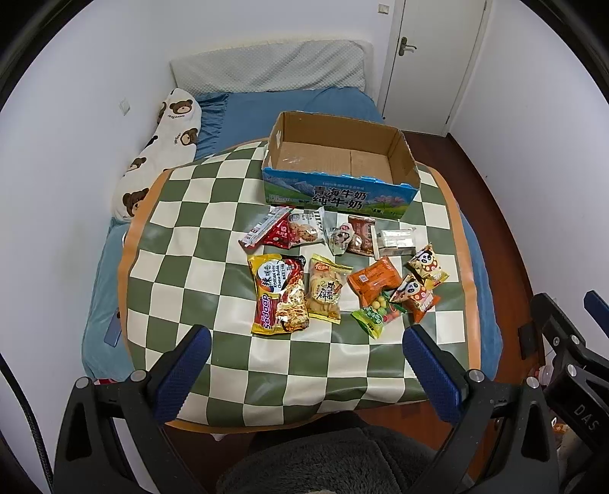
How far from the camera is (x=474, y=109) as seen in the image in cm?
144.0

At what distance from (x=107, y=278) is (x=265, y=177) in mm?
807

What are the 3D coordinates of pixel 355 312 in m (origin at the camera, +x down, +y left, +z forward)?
(0.108, -0.098, 0.435)

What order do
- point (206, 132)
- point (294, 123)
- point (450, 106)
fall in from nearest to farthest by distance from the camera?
point (294, 123)
point (206, 132)
point (450, 106)

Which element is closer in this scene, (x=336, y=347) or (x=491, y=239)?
(x=336, y=347)

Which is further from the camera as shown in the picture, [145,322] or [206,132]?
[206,132]

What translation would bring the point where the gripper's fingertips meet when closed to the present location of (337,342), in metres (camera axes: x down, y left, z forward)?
(0.124, -0.061, 0.282)

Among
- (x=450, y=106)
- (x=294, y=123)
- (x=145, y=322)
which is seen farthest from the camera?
(x=450, y=106)

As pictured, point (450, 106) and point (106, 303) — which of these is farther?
point (450, 106)

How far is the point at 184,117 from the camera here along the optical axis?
3.740 feet

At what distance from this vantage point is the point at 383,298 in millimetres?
450

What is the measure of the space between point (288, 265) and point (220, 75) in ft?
5.64

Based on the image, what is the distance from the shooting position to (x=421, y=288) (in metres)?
0.45

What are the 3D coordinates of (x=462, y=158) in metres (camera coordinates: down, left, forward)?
(-1.015, -1.630, 1.859)

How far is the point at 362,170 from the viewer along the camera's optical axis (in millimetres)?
578

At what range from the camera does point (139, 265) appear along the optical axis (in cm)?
42.7

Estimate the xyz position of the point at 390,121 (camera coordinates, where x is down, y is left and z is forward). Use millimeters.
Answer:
(-1316, -831, 1882)

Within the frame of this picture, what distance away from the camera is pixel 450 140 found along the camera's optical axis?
195.2 centimetres

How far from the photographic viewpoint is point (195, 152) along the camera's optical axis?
3.679 feet

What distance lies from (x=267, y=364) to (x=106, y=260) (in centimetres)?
86.3

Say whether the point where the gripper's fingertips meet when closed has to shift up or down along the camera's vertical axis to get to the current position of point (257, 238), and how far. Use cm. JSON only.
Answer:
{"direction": "up", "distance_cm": 7.1}

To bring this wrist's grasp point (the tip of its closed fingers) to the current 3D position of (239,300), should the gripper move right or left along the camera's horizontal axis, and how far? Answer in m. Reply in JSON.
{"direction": "left", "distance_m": 0.125}

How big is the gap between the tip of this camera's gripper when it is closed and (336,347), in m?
0.32

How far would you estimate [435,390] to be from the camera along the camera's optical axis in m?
0.08

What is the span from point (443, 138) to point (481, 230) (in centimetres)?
122.0

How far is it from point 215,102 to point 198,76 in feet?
0.98

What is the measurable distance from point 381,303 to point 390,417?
3.023 feet
